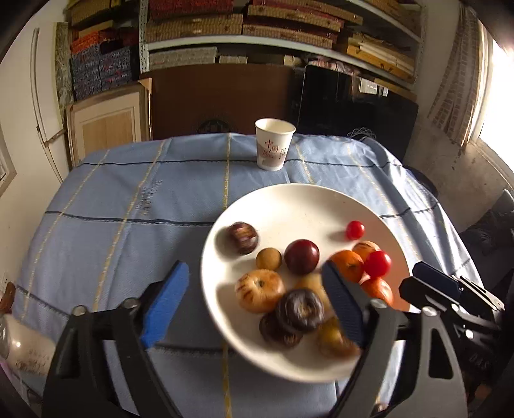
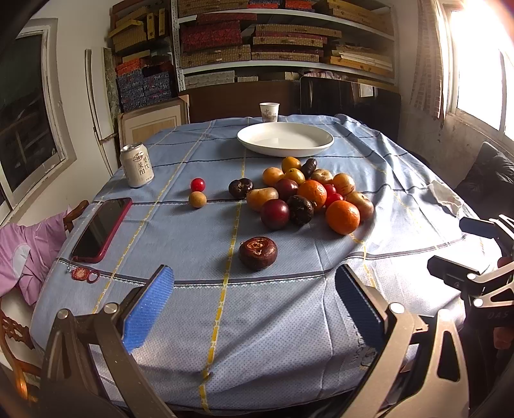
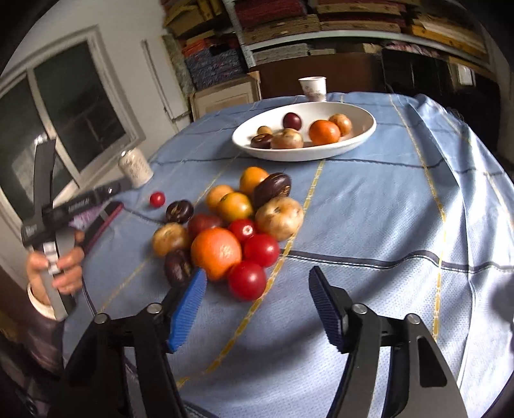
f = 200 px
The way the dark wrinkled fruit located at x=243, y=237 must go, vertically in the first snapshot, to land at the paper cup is up.
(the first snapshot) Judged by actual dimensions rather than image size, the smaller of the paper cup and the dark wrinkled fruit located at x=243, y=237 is the dark wrinkled fruit.
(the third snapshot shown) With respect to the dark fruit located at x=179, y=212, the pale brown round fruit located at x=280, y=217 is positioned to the right in the frame.
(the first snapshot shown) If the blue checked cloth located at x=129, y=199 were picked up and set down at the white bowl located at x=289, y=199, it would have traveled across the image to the right.
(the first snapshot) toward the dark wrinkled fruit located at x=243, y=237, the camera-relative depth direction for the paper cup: closer
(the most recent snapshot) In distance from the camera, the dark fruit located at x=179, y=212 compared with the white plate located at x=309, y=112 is closer.
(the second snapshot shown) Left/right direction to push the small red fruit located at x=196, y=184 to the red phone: left.
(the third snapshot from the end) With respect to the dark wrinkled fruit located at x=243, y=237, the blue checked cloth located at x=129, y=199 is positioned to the left in the frame.
